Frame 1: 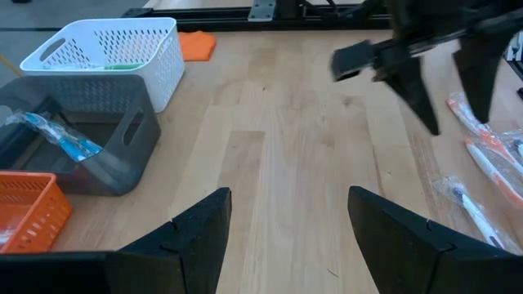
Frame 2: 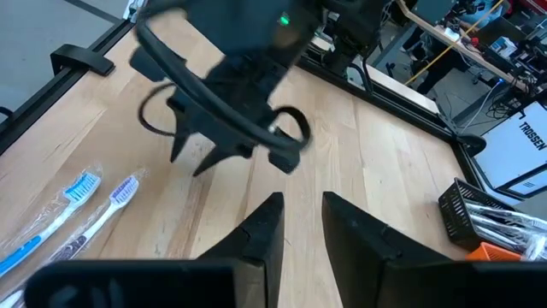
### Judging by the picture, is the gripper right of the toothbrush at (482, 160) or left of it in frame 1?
left

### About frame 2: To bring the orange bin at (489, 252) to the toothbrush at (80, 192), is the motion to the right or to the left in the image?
left

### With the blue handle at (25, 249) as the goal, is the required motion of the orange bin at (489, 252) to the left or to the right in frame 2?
left

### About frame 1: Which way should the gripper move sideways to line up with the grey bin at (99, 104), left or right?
left

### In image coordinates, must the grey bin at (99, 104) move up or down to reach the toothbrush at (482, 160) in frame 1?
down

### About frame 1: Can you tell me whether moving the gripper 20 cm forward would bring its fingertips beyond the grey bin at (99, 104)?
No.

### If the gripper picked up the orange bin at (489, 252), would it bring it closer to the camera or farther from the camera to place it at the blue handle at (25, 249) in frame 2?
closer

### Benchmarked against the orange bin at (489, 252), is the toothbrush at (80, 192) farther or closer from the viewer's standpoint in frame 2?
closer

